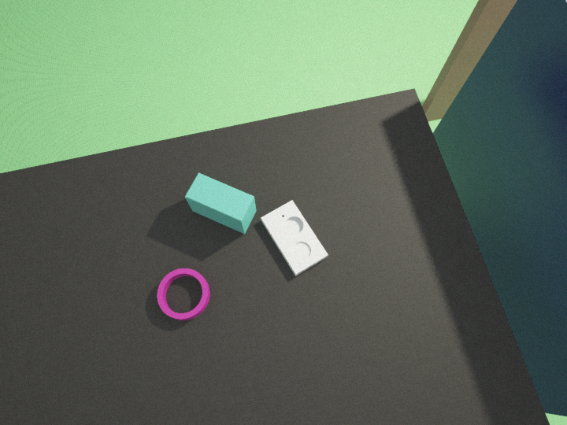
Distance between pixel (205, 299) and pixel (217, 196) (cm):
19.8 centimeters
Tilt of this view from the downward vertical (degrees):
20°
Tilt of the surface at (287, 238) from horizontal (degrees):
0°
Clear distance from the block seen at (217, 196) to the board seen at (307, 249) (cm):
1.8 centimeters
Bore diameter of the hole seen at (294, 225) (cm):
3.8 centimeters
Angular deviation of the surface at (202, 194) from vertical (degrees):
90°
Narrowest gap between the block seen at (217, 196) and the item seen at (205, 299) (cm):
11.2 centimeters
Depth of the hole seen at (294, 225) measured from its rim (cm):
0.9 centimeters
